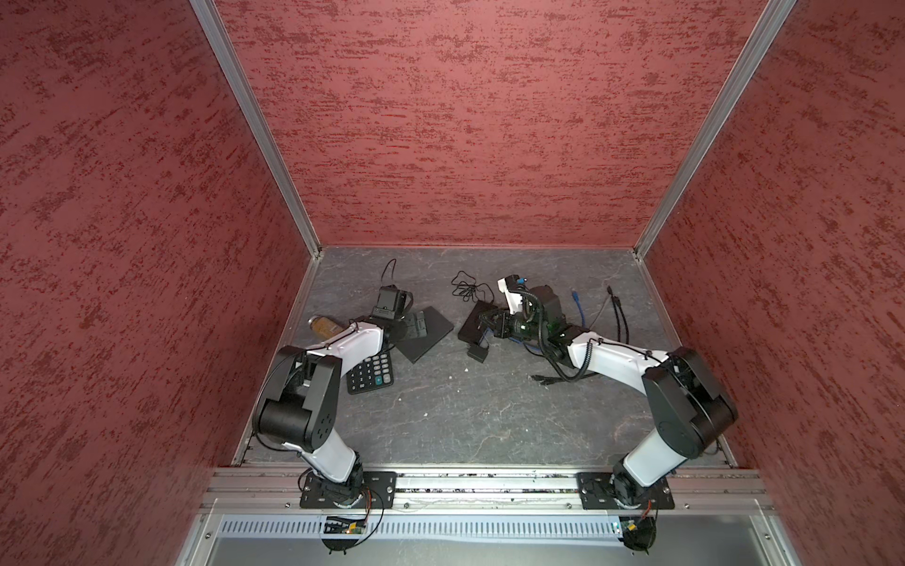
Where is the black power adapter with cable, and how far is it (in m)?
(464, 284), 1.131 m
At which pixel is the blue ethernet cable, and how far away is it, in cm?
(573, 292), 111.4 cm
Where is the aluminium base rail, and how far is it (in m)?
(419, 492), 0.765 m
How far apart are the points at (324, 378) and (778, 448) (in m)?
0.928
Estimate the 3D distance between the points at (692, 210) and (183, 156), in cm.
129.1
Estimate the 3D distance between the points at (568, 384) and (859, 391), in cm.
52.4
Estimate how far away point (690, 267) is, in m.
1.024
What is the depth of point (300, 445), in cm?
46.7
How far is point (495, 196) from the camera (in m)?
1.105
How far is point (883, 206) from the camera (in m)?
0.554
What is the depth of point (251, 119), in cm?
88.7
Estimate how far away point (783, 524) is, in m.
0.724
